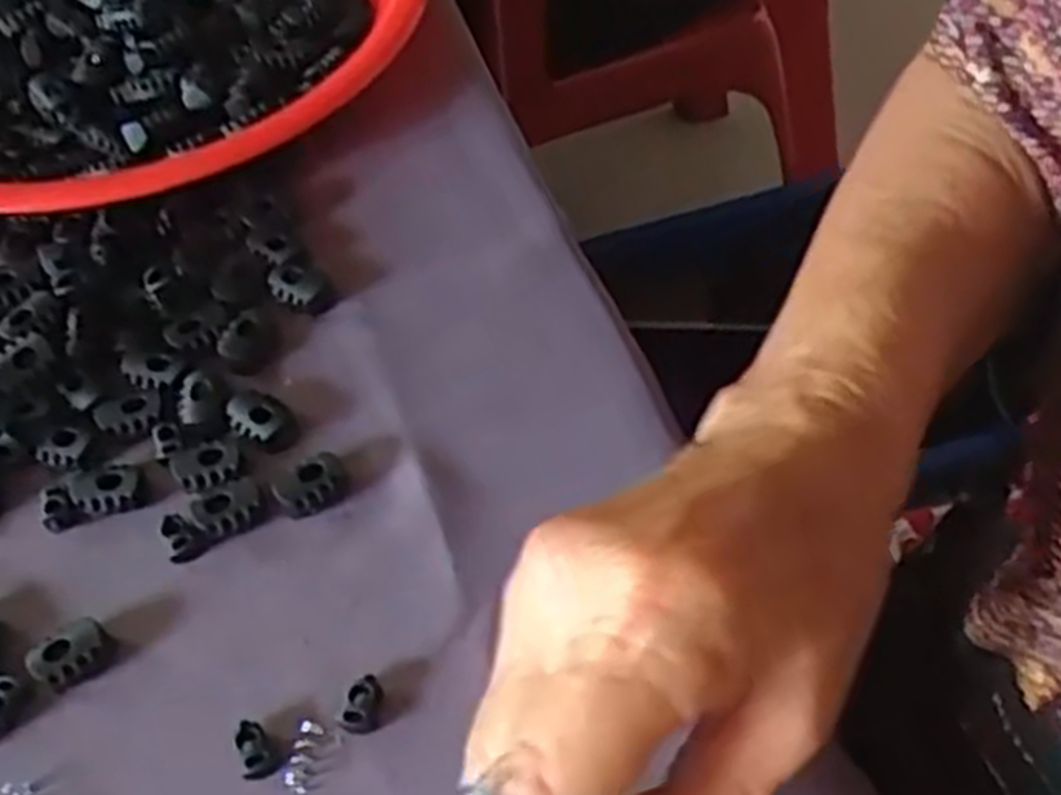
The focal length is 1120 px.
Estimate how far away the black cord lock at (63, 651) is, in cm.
31.7
